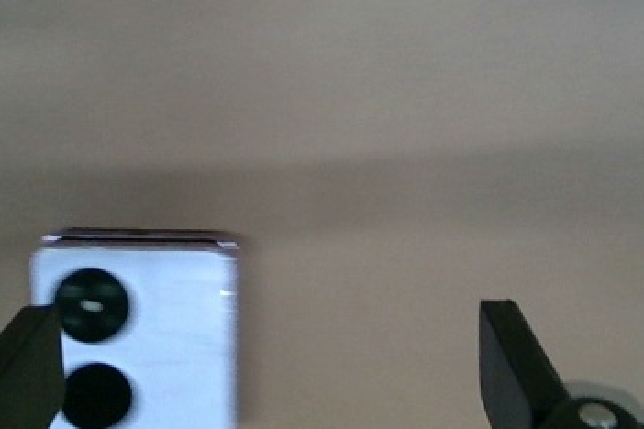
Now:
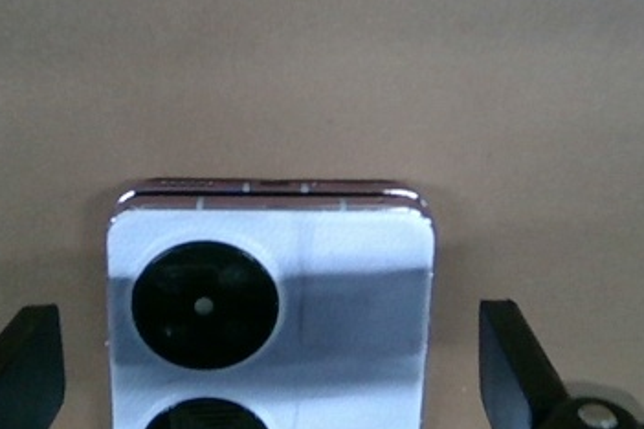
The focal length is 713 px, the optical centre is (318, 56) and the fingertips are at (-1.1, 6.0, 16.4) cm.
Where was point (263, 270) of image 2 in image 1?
[130, 285]
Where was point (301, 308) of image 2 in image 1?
[153, 310]
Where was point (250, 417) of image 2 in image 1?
[122, 376]
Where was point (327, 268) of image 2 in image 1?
[168, 286]
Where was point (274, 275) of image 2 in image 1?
[136, 290]
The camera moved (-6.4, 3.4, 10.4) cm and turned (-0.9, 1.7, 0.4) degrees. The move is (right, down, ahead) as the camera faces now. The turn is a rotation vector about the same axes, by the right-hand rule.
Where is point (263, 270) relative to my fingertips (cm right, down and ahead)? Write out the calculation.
In image 1: (130, 285)
Lens distortion: small
Corrected for the turn = (130, 285) rotated by (0.9, -1.7, -0.4) degrees = (110, 276)
Shift in x = 110 - 263 = -153 px
Pixels from centre = 110 - 318 = -208 px
Depth = (focal length × move right - pixels from centre × move ahead) / shift = (713 × (-6.4) - (-208) × 10.4) / (-153) = (-4563.2 - (-2163.2)) / (-153) = -2400 / (-153) = 15.7 cm
Right of the camera = (x - centre x) × depth / focal length = (263 - 318) × 15.7 / 713 = -1.2 cm
Down from the camera = (y - centre y) × depth / focal length = (270 - 56) × 15.7 / 713 = 4.7 cm
Offset = (right, down, depth) - fingertips = (-1.2, 4.7, 15.7) - (-1.1, 6.0, 16.4) = (-0.1, -1.3, -0.7) cm
Between the fingers? maybe
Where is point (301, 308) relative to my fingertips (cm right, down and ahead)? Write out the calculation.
In image 1: (153, 310)
Lens distortion: small
Corrected for the turn = (153, 310) rotated by (0.9, -1.7, -0.4) degrees = (133, 300)
Shift in x = 133 - 301 = -168 px
Pixels from centre = 133 - 318 = -185 px
Depth = (focal length × move right - pixels from centre × move ahead) / shift = (713 × (-6.4) - (-185) × 10.4) / (-168) = (-4563.2 - (-1924)) / (-168) = -2639.2 / (-168) = 15.7 cm
Right of the camera = (x - centre x) × depth / focal length = (301 - 318) × 15.7 / 713 = -0.4 cm
Down from the camera = (y - centre y) × depth / focal length = (308 - 56) × 15.7 / 713 = 5.5 cm
Offset = (right, down, depth) - fingertips = (-0.4, 5.5, 15.7) - (-1.1, 6.0, 16.4) = (0.7, -0.5, -0.7) cm
Between the fingers? yes
